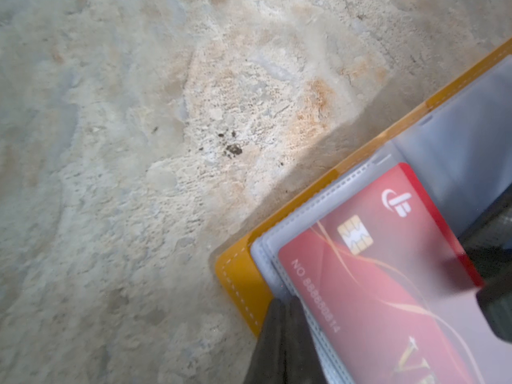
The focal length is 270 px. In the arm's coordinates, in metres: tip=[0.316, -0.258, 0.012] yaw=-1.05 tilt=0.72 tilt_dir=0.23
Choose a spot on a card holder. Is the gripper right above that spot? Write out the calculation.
Card holder: pixel (241, 277)
Going straight down, the gripper lands at: (275, 306)
Gap right in the image ≈ -0.014 m
Gap up in the image ≈ 0.012 m
Image right, in the arm's axes = (cos(yaw), sin(yaw)) = (cos(-1.05), sin(-1.05)) = (0.498, -0.867)
Image up, in the arm's axes = (-sin(yaw), cos(yaw)) = (0.867, 0.498)
Move = gap right · image right + gap up · image up = -0.014 · (0.498, -0.867) + 0.012 · (0.867, 0.498) = (0.003, 0.018) m
Target = tip + move = (0.316, -0.258) + (0.003, 0.018) = (0.319, -0.240) m
Distance to move = √(0.003² + 0.018²) = 0.018 m
Lined up (within 0.02 m)? 0.018 < 0.02, so yes
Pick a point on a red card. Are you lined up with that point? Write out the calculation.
Red card: pixel (371, 277)
Going straight down, the gripper lands at: (275, 306)
Gap right in the image ≈ 0.028 m
Gap up in the image ≈ 0.012 m
Image right, in the arm's axes = (cos(yaw), sin(yaw)) = (cos(-1.05), sin(-1.05)) = (0.498, -0.867)
Image up, in the arm's axes = (-sin(yaw), cos(yaw)) = (0.867, 0.498)
Move = gap right · image right + gap up · image up = 0.028 · (0.498, -0.867) + 0.012 · (0.867, 0.498) = (0.024, -0.018) m
Target = tip + move = (0.316, -0.258) + (0.024, -0.018) = (0.340, -0.276) m
Distance to move = √(0.024² + (-0.018)²) = 0.030 m
Lined up (within 0.02 m)? 0.030 ≥ 0.02, so no
